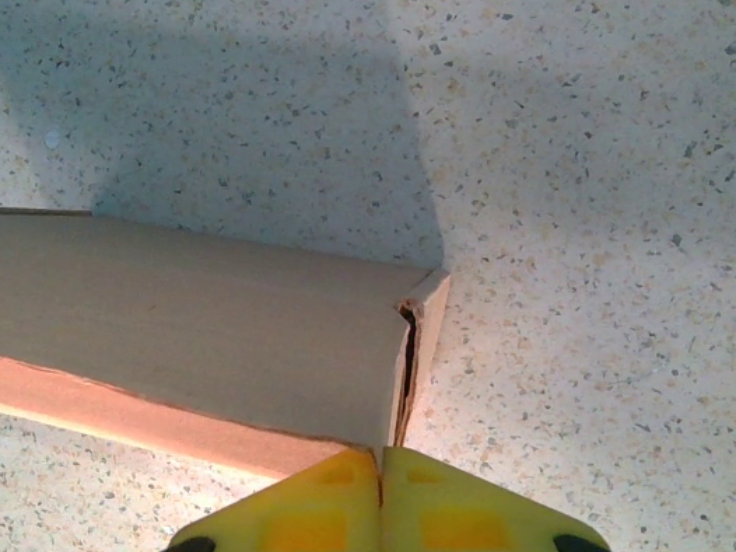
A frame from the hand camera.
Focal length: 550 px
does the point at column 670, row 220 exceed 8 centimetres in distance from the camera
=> Yes.
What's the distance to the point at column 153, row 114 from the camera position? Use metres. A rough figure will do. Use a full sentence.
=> The depth of the point at column 153, row 114 is 0.23 metres.
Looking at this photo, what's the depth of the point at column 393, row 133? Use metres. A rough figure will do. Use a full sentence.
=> Looking through the camera, the point at column 393, row 133 is about 0.21 metres away.
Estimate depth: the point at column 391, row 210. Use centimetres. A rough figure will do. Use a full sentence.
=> The range from the camera to the point at column 391, row 210 is 21 centimetres.
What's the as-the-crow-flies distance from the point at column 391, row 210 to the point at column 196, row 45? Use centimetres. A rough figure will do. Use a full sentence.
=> Taking depth into account, the point at column 391, row 210 and the point at column 196, row 45 are 11 centimetres apart.
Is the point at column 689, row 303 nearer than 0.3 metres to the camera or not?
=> Yes.
